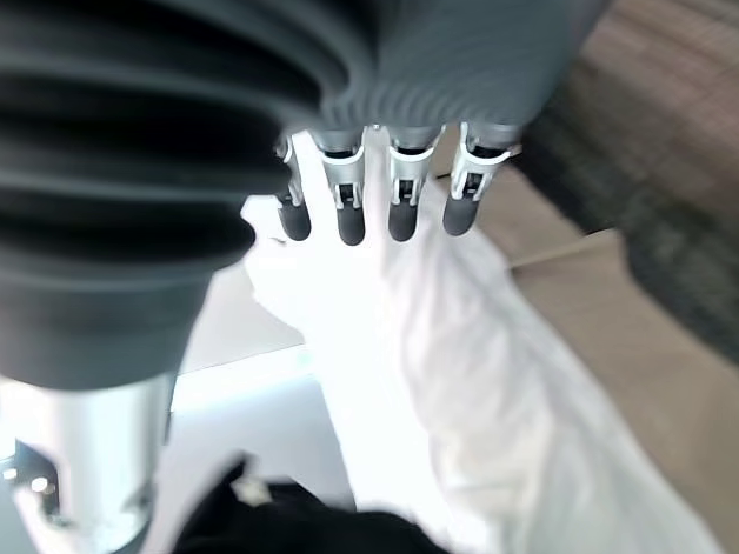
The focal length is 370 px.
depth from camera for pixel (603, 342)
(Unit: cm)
I'd say 43.9cm.
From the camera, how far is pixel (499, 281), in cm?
Its depth is about 46.8cm.
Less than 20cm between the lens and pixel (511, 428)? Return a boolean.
false
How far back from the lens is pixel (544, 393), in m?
The camera is 0.391m from pixel (544, 393).
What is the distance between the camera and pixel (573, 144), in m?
The camera is 0.843m from pixel (573, 144).
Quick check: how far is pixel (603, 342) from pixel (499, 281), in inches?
I'd say 5.2in.
